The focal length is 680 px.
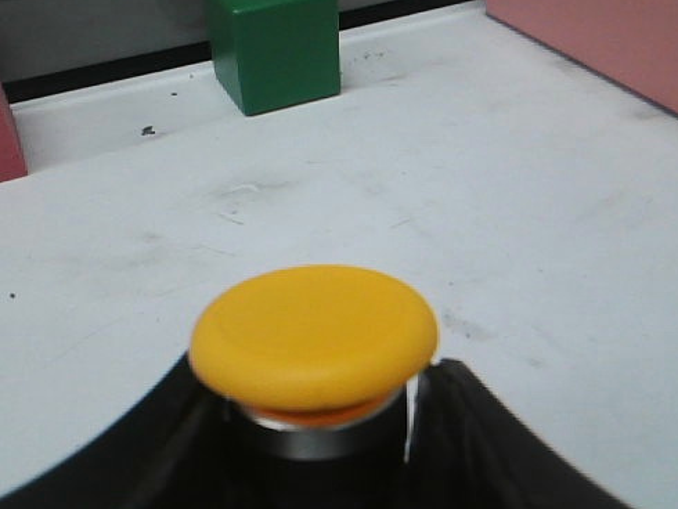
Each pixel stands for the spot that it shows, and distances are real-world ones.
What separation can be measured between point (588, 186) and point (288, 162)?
0.389ft

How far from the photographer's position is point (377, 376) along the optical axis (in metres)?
0.097

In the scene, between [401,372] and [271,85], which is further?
[271,85]

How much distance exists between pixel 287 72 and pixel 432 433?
23.0 cm

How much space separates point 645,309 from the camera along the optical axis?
0.691 ft

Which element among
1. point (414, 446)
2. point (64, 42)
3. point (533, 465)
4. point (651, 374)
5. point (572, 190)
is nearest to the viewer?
point (533, 465)

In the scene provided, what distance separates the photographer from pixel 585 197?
0.840 ft

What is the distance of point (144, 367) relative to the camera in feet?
0.645

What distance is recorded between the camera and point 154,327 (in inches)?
8.24

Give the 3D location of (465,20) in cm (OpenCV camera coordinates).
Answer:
(7.2, -13.4, 39.0)

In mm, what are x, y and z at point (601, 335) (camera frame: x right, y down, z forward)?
(77, 24, 202)

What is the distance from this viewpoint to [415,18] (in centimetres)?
39.1

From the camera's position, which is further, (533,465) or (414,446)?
(414,446)

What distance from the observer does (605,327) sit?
0.673 feet

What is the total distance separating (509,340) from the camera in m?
0.202

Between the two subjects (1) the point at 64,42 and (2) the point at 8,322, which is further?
(1) the point at 64,42

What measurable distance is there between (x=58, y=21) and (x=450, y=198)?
0.670 ft

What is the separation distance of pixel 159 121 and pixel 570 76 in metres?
0.197

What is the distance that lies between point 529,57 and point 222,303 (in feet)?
0.948

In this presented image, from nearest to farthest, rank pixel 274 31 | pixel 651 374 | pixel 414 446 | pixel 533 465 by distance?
pixel 533 465
pixel 414 446
pixel 651 374
pixel 274 31

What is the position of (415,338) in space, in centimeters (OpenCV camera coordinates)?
(1.2, 1.3, 10.3)

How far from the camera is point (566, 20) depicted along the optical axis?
33.1cm

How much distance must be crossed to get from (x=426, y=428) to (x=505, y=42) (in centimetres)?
30.1
